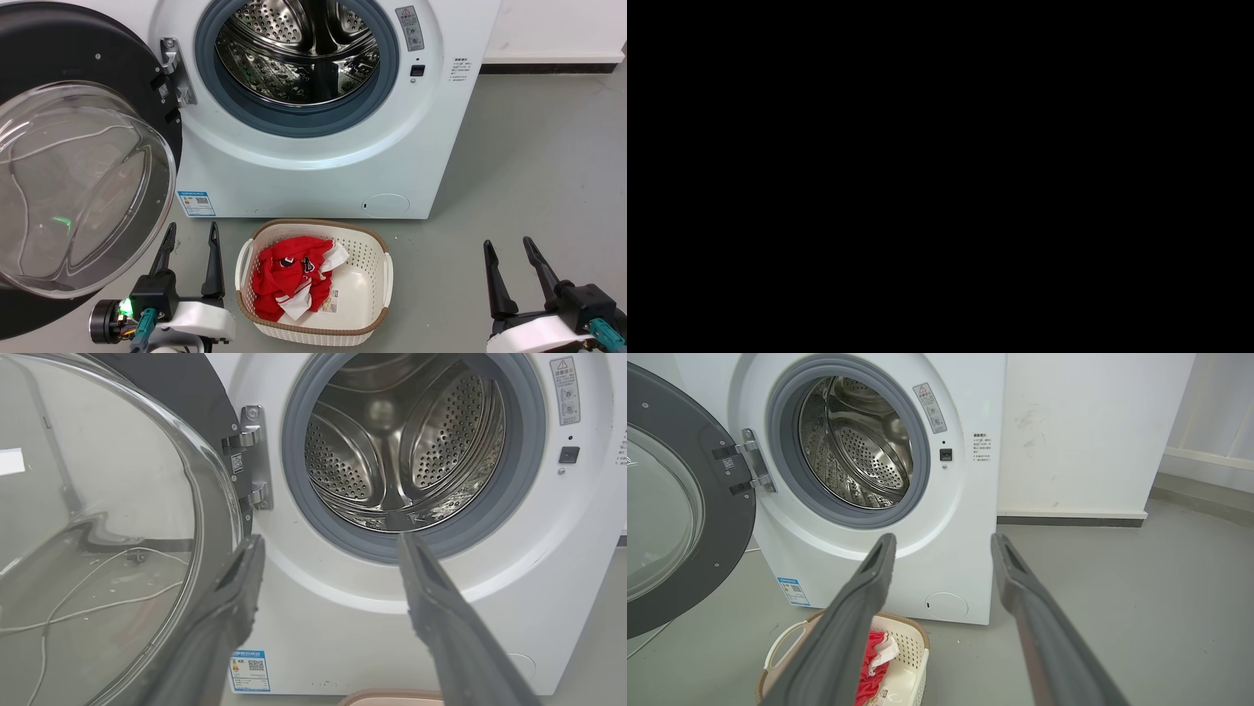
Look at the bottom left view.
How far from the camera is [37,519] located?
0.827 ft

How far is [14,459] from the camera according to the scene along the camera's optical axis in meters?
0.232

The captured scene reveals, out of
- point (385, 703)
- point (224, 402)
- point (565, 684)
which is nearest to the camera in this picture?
point (224, 402)

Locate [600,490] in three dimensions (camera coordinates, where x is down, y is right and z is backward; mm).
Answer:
(-51, 377, -410)

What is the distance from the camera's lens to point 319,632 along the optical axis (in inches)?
22.32

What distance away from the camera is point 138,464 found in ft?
0.959

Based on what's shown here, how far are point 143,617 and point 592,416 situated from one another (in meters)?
0.558

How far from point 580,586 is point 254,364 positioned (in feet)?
1.832

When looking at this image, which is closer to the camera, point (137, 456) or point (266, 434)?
point (137, 456)

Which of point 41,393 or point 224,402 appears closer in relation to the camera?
point 41,393

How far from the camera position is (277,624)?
56.5 cm

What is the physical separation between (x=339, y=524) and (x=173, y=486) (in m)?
0.249

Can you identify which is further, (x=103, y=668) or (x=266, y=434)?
(x=266, y=434)

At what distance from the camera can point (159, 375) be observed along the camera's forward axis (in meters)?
0.298

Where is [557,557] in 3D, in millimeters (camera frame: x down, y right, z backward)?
(41, 349, -460)

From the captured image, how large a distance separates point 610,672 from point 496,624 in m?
0.389

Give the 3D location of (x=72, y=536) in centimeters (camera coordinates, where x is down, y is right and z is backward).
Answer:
(0.5, -18.8, -27.3)

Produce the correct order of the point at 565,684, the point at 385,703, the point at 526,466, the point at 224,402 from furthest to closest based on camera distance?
1. the point at 565,684
2. the point at 385,703
3. the point at 526,466
4. the point at 224,402

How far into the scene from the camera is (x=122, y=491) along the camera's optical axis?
0.292 meters

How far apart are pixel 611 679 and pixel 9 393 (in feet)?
3.269

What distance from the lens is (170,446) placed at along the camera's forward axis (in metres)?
0.302

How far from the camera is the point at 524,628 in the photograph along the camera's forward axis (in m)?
0.525

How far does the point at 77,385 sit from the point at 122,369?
38 millimetres
